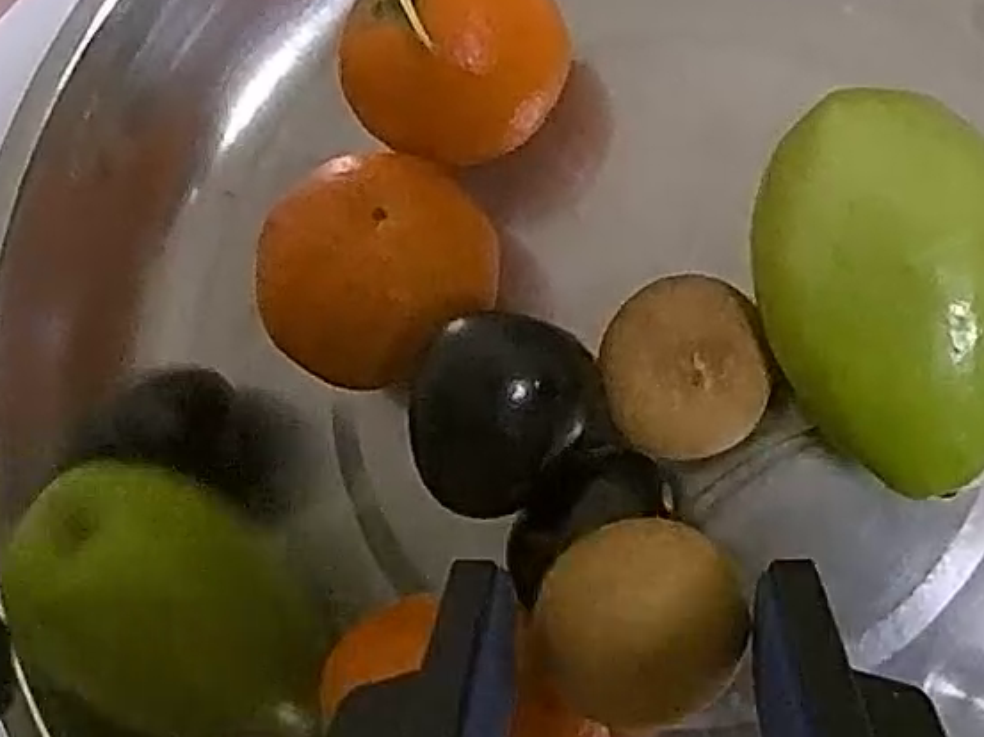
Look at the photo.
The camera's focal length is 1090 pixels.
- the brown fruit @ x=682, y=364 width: 0.9 inches
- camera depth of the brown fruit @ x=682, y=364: 5.7 inches
